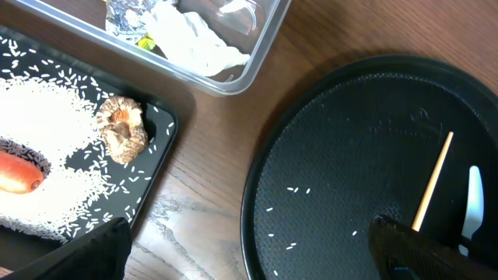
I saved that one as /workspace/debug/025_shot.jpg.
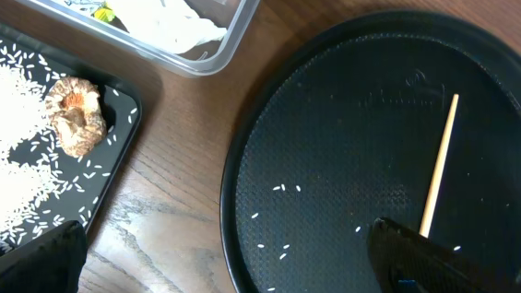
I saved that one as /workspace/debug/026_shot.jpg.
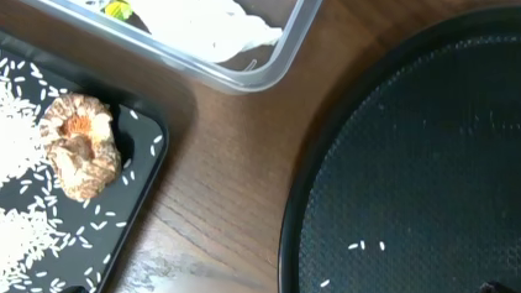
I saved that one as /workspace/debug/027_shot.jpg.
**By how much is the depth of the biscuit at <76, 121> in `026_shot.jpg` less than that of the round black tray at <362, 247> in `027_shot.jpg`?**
3.8cm

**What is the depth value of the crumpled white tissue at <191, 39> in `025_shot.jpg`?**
24.2cm

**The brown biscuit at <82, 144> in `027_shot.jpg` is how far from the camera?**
24.3cm

